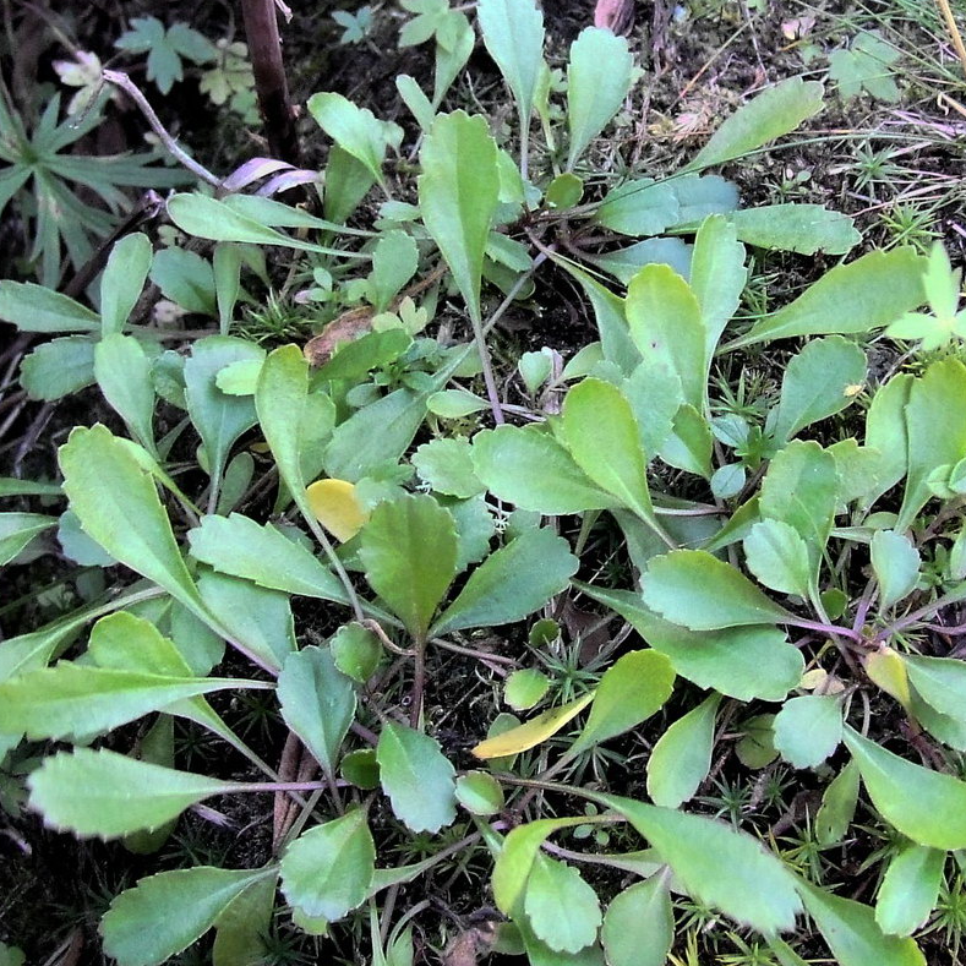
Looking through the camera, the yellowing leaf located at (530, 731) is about 270 millimeters away.
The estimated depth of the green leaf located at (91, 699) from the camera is 265 millimeters.
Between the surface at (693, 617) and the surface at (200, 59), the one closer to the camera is the surface at (693, 617).
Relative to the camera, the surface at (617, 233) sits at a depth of 328 millimeters.
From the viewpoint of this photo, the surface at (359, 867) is 264 millimeters away.
